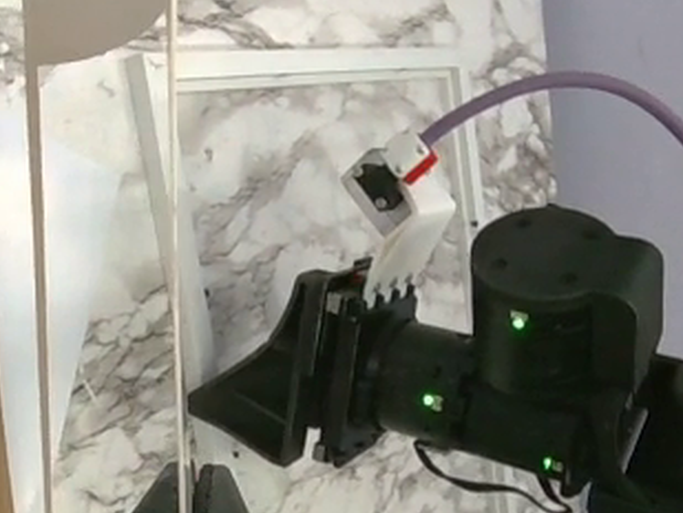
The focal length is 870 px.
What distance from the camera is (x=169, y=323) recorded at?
49.0cm

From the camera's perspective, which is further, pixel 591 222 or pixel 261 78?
pixel 261 78

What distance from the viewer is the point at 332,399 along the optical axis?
0.42 m

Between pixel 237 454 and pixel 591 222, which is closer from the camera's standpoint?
pixel 591 222

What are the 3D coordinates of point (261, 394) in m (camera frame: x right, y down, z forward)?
(-0.042, 0.072, 0.446)

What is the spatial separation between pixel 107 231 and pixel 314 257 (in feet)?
0.57

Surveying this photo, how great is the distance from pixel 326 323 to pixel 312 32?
264 millimetres

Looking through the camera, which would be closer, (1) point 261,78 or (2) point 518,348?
(2) point 518,348

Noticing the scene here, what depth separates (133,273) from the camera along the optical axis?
1.553ft

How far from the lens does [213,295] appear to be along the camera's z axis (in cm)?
52.0

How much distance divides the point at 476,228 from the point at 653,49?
0.846 feet

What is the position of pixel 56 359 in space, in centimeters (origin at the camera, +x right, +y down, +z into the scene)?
(-14.6, 5.2, 42.9)

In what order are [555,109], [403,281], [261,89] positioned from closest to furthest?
1. [403,281]
2. [261,89]
3. [555,109]

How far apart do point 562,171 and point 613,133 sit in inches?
2.28

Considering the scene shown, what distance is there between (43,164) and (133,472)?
0.564 feet

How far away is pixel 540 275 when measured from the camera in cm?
34.5

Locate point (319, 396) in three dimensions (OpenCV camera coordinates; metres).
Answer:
(-0.011, 0.070, 0.431)

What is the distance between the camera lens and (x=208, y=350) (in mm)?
514

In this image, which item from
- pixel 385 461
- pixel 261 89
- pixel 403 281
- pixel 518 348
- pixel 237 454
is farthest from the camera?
pixel 385 461

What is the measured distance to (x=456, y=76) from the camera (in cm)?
75.1

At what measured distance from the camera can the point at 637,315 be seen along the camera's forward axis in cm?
33.2

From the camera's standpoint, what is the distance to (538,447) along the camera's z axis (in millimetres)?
386

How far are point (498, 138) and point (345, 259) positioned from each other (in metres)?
0.25
